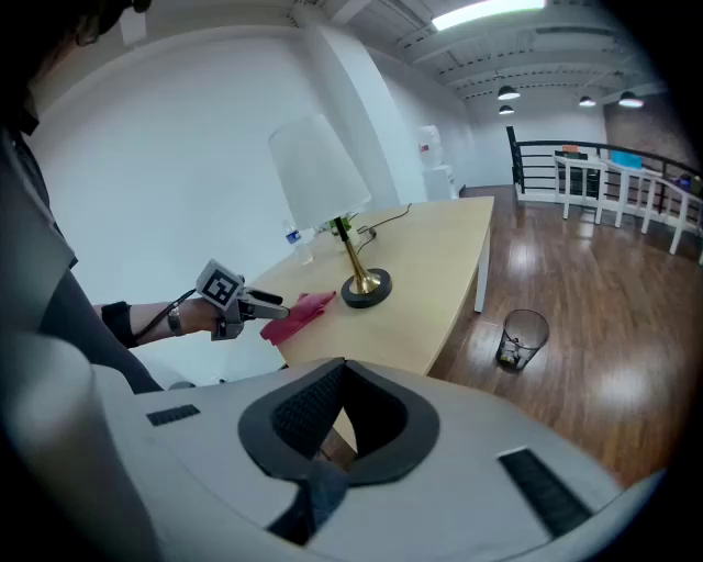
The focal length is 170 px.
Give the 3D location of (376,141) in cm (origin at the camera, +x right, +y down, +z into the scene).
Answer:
(23.2, -111.9, 110.7)

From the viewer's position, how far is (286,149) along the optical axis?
0.732ft

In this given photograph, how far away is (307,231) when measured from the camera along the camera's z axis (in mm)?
1122

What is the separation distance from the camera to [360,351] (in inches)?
11.11

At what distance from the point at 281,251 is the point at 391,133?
1.40 meters

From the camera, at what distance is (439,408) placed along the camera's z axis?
0.169ft

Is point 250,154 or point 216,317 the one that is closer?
point 216,317

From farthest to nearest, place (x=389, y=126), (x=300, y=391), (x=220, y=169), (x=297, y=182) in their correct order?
(x=389, y=126), (x=220, y=169), (x=297, y=182), (x=300, y=391)

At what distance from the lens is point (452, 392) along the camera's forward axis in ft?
0.20

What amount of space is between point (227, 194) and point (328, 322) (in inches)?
37.86

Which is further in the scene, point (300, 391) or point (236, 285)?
point (236, 285)

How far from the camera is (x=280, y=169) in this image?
0.25 metres

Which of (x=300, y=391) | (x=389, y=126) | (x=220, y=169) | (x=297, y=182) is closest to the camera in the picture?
(x=300, y=391)

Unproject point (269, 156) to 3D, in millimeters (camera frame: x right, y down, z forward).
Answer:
(-506, -792, 870)

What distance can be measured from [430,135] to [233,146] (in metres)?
1.85

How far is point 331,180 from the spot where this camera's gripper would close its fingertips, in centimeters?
24.7

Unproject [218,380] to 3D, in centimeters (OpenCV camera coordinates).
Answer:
(-84.7, 66.9, 80.9)

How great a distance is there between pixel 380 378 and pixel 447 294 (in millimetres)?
291

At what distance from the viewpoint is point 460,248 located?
0.40 meters

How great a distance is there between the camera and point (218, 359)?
2.666 feet

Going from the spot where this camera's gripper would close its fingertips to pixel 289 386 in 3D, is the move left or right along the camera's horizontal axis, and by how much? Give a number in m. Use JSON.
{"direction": "left", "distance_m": 0.021}

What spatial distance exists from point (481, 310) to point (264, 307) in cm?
127.4

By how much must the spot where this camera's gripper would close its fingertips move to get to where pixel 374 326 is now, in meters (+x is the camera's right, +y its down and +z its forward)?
(0.059, 0.043, 0.212)

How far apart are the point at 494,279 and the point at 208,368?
7.238 feet

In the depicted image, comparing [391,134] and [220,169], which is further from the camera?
[391,134]

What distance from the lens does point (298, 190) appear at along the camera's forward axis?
0.25m

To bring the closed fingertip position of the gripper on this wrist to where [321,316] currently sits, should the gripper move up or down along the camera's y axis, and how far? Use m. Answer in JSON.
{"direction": "down", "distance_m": 0.044}
